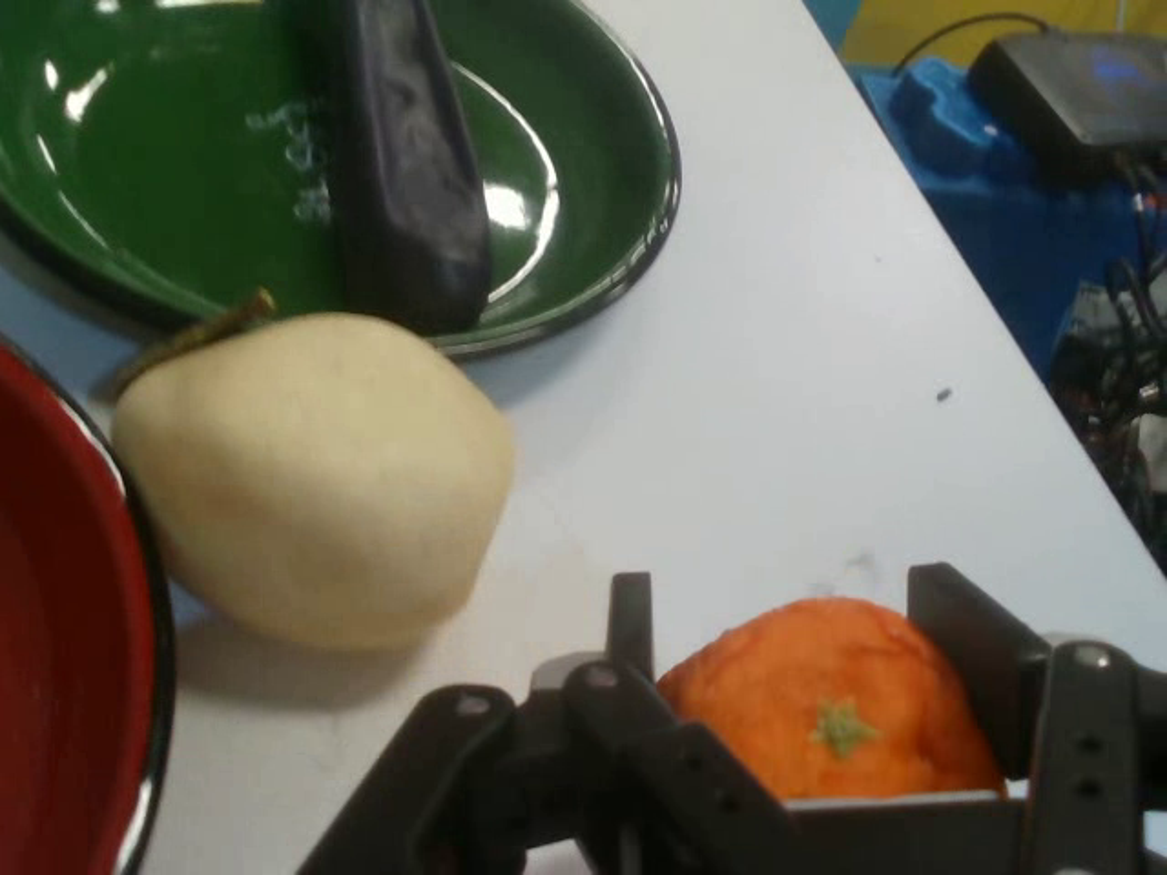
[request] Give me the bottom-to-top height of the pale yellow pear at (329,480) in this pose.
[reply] I'd say 5.8cm.
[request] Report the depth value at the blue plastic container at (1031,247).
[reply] Around 98.1cm.
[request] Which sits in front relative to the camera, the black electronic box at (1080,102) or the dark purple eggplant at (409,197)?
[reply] The dark purple eggplant is nearer the lens.
